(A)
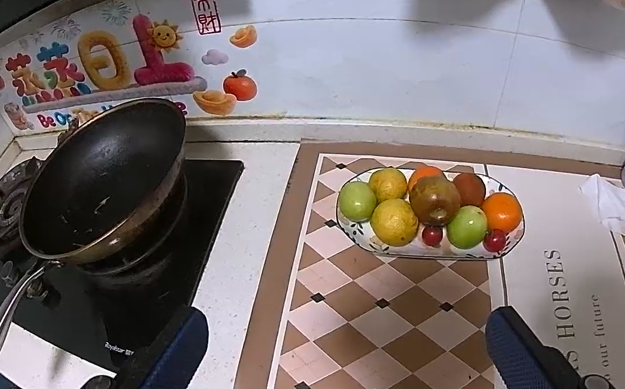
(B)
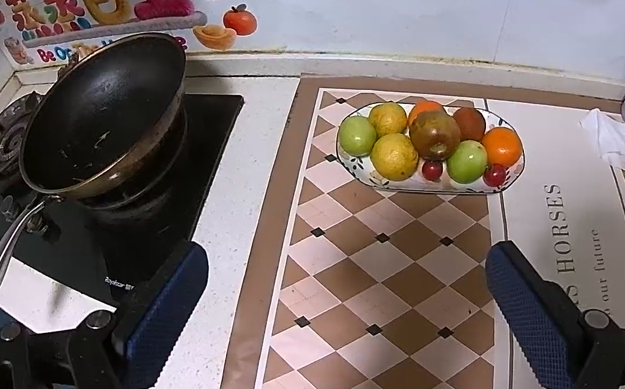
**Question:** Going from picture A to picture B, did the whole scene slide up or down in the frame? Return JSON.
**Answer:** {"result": "up"}

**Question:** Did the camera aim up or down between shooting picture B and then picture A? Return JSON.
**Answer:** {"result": "up"}

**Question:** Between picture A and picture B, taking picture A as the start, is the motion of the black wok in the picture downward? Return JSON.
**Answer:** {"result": "no"}

